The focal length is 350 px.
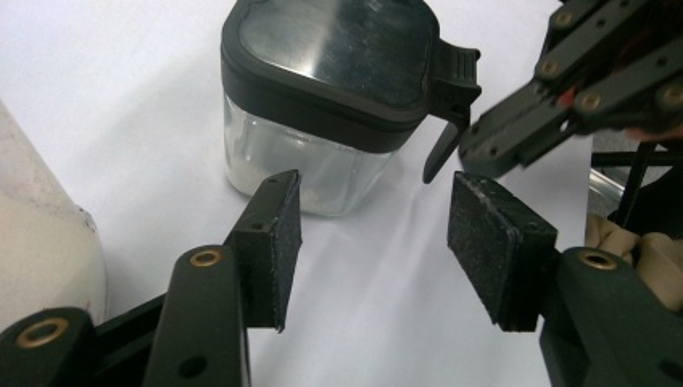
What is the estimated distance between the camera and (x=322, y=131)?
11.9 centimetres

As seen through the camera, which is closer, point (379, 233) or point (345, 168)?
point (345, 168)

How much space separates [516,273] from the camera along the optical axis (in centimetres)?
7.2

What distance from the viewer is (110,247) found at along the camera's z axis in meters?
0.15

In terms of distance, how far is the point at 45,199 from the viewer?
0.09 meters

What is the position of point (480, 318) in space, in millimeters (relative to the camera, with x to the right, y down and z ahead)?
(74, 66, 184)

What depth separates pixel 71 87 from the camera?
0.592 feet

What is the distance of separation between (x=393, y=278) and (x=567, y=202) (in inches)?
5.70

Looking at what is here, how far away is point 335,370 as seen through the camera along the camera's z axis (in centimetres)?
15.4

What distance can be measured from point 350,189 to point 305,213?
3.7 cm

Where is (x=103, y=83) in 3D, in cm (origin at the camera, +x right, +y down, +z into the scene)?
(-12.8, -6.0, 18.7)

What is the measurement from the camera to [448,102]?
138 mm

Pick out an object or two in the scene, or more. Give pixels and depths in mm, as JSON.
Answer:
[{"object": "dark latch lid", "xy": [339, 49], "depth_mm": 118}]

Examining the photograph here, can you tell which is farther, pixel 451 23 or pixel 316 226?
pixel 451 23

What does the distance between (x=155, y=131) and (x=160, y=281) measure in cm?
7.9

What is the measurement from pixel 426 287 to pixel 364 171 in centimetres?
7.8

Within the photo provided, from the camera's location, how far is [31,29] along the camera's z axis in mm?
189

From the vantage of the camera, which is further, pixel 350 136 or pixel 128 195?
pixel 128 195
